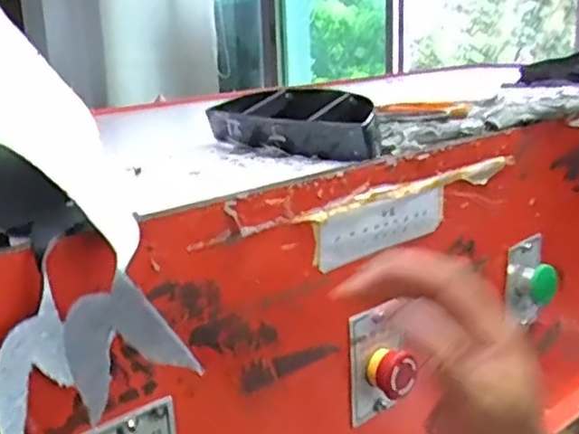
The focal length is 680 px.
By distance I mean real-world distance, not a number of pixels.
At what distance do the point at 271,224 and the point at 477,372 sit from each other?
0.153 metres

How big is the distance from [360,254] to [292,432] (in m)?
0.291

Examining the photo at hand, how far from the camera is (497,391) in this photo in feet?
1.114

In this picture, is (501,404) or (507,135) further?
(507,135)

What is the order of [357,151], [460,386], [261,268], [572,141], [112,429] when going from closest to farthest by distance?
[460,386]
[112,429]
[261,268]
[357,151]
[572,141]

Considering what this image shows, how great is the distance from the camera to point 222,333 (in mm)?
414

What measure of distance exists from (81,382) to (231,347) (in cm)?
10.9

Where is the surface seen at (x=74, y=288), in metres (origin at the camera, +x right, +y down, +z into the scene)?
(-0.108, 0.036, 0.337)

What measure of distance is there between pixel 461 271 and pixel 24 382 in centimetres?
22.9

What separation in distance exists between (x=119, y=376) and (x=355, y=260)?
190mm

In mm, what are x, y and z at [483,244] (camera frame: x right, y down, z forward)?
(169, 24, 604)

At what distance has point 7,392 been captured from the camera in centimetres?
31.1

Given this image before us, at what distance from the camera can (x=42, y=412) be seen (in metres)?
0.340

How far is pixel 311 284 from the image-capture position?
0.467 m

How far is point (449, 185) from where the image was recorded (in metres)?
0.545

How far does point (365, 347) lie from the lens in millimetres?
513

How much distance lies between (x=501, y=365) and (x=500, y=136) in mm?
287

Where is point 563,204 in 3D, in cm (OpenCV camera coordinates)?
(28.1, -1.3, 71.7)

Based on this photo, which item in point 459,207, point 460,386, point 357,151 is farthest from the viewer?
point 459,207

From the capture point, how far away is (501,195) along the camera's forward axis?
604mm

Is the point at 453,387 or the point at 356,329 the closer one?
the point at 453,387

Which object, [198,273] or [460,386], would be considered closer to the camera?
[460,386]

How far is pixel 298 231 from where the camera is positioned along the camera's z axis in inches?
17.45
